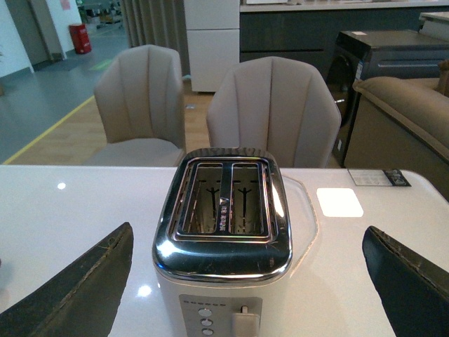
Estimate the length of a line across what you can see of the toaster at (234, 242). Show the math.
Actual span: about 14.8 cm
Opposite edges: (153, 242), (291, 242)
Span in pixels = 291 - 153 = 138 px
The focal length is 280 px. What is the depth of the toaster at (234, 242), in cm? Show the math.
Depth = focal length * actual span / span in pixels = 280 * 14.8 / 138 = 30.0 cm
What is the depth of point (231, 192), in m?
0.374
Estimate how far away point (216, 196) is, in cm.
41.3
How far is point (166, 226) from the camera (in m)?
0.318
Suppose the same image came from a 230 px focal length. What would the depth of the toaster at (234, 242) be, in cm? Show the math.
Depth = focal length * actual span / span in pixels = 230 * 14.8 / 138 = 24.7 cm
